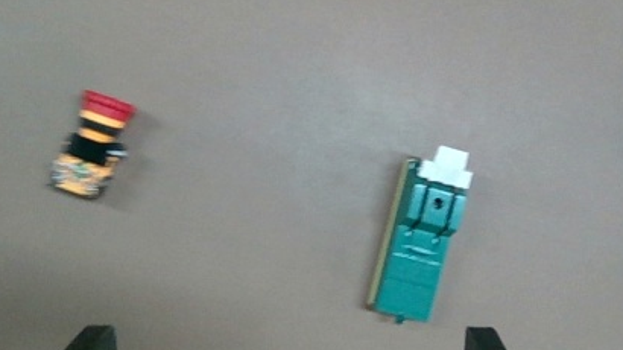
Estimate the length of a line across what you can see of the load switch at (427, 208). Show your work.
Physical span ≈ 13.8 cm
Edges: (396, 319), (445, 147)
Span in pixels = √((445 − 396)² + (319 − 147)²) = 179 px
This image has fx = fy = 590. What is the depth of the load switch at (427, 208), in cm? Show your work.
Distance from the camera = focal length × physical span ÷ span in pixels = 590 × 13.8 ÷ 179 = 45.5 cm
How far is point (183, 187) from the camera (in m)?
0.460
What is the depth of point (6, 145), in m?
0.441
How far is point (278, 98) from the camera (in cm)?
47.5
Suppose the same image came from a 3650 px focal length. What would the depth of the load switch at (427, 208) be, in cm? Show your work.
Distance from the camera = focal length × physical span ÷ span in pixels = 3650 × 13.8 ÷ 179 = 281.4 cm
